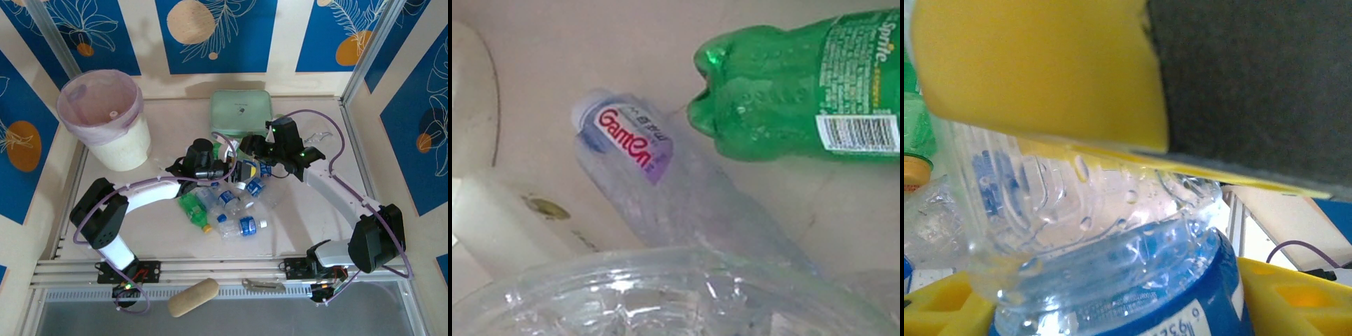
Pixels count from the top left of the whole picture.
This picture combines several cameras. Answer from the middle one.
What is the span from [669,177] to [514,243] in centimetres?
12.3

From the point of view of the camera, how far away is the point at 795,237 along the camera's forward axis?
0.30 meters

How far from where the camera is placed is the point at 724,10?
356 millimetres

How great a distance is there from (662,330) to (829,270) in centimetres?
21.8

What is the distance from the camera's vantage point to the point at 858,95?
0.23 meters

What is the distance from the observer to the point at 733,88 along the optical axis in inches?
10.49

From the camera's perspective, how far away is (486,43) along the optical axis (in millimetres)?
536

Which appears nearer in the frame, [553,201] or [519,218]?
[519,218]

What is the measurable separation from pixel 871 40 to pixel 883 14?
13mm

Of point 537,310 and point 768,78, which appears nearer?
point 537,310

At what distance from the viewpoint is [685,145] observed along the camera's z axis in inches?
12.49

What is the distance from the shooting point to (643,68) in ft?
1.30

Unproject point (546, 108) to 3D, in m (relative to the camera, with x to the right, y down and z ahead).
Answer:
(-0.098, -0.045, 0.464)

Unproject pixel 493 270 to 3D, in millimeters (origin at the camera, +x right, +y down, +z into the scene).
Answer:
(-115, 65, 385)

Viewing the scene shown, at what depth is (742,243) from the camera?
27.3 centimetres

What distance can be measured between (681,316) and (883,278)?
0.21 metres

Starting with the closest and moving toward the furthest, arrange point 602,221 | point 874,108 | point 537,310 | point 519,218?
point 537,310 < point 874,108 < point 519,218 < point 602,221
